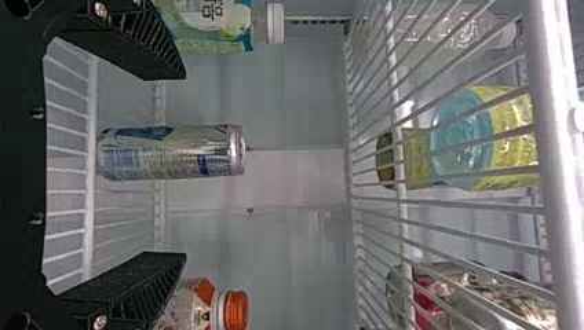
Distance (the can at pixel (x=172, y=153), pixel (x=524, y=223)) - 51.6 cm
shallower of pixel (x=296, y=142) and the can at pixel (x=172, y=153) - the can at pixel (x=172, y=153)
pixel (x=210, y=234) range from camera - 43.7 cm
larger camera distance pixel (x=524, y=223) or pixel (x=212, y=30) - pixel (x=524, y=223)
